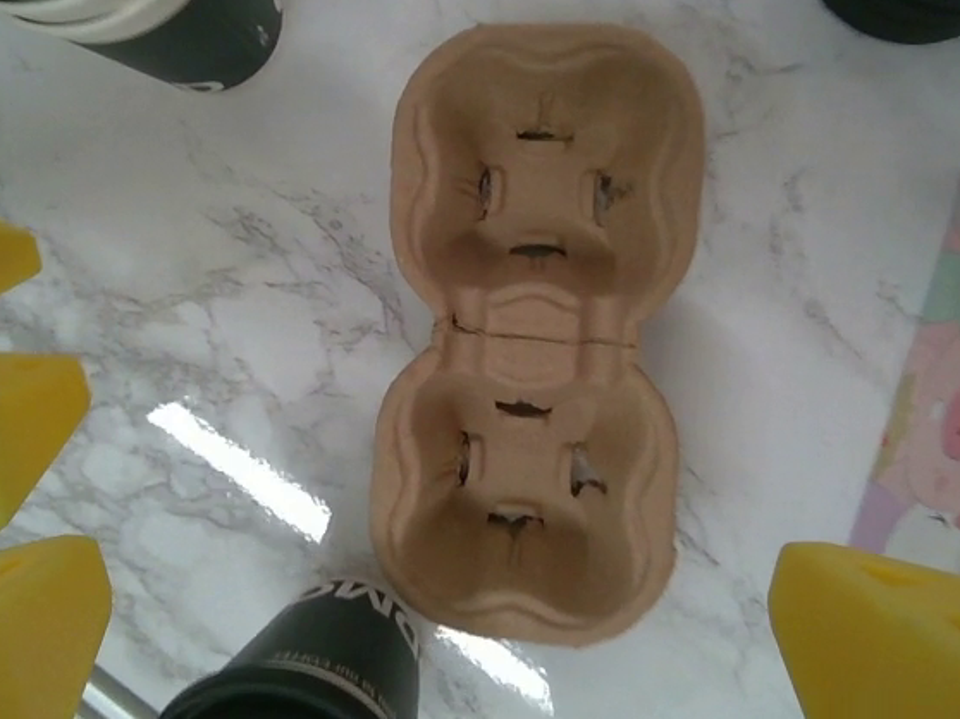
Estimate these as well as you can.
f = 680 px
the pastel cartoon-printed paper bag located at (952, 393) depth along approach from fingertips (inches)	6.5
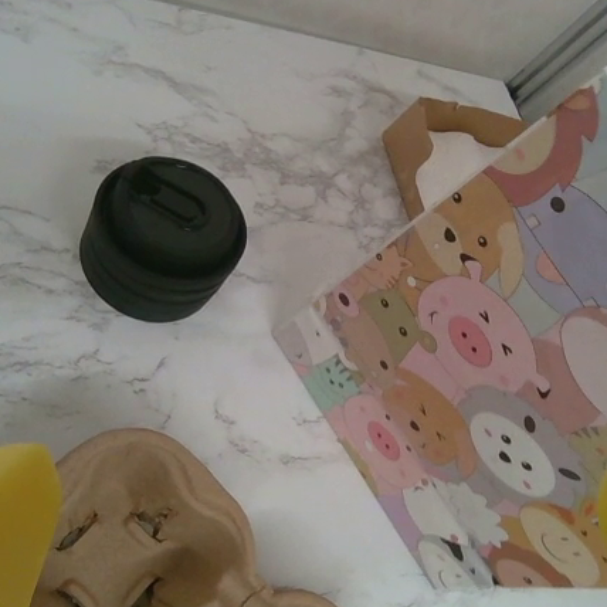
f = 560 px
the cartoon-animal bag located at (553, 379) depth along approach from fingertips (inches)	5.0
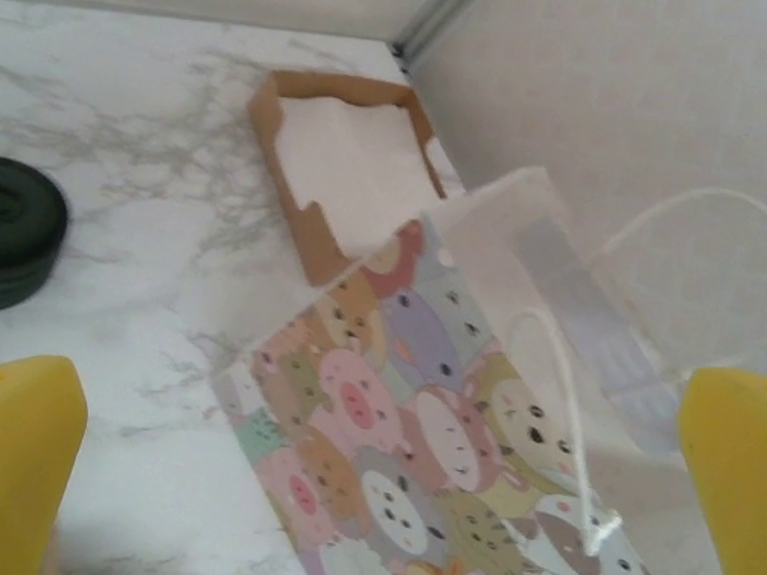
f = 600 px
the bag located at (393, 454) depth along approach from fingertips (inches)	5.4
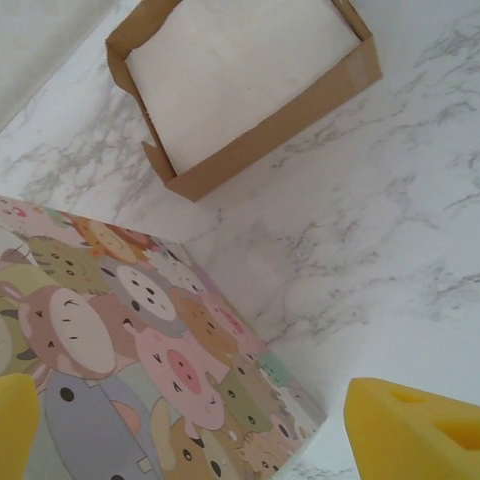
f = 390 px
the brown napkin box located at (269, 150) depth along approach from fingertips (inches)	12.0
